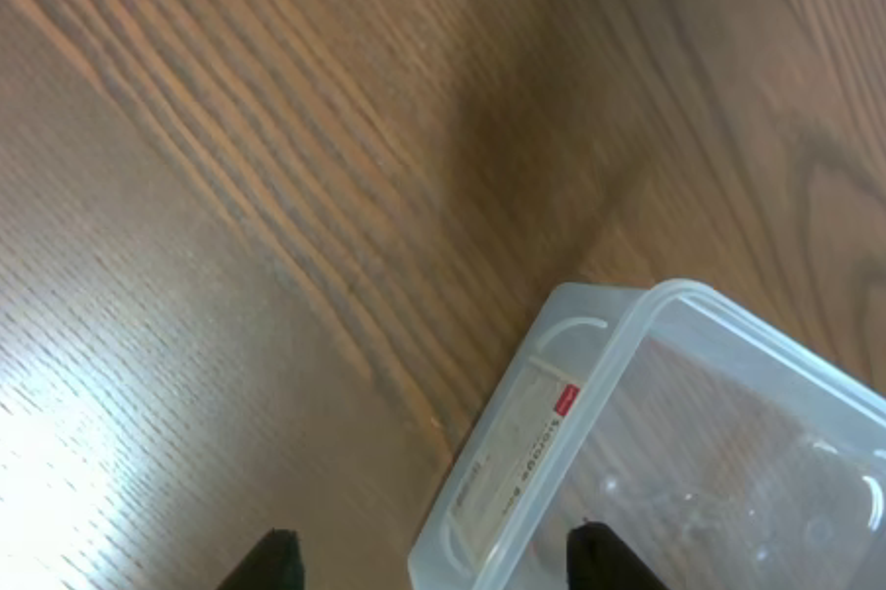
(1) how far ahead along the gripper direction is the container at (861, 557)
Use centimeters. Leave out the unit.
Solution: 23.2
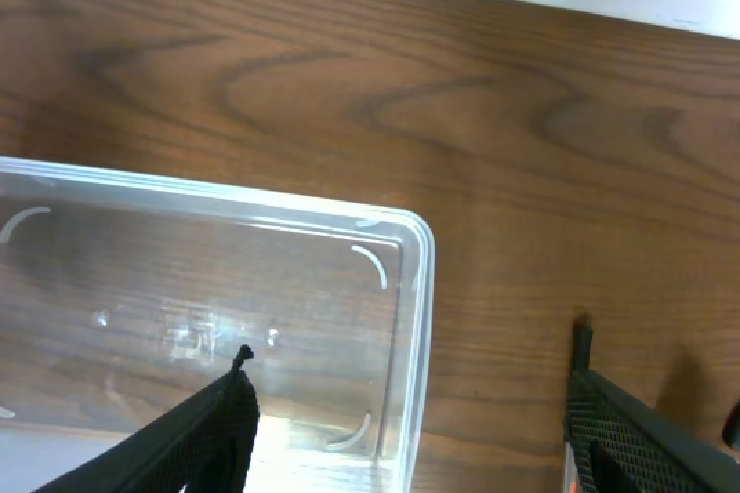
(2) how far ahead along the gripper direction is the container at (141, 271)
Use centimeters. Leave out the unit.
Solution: 20.8
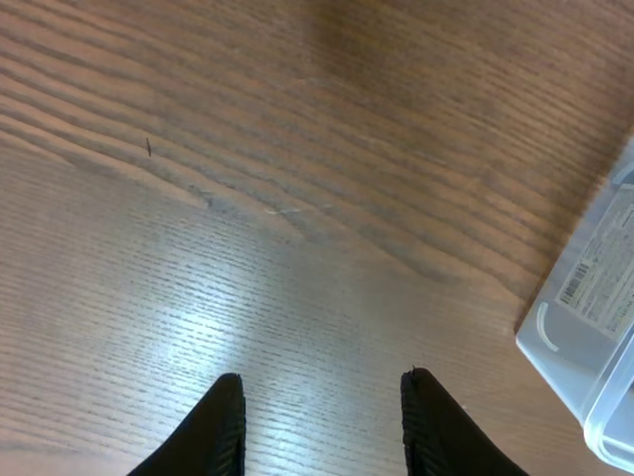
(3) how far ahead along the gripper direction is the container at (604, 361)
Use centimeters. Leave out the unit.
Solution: 9.1
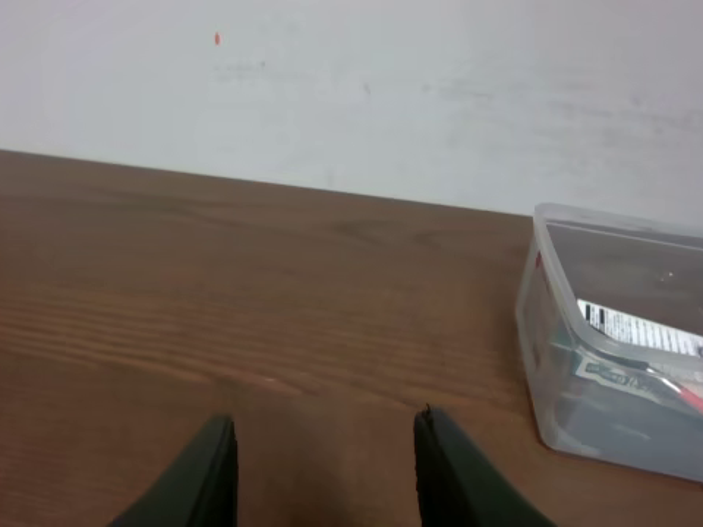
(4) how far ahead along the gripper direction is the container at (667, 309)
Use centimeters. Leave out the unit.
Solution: 28.9
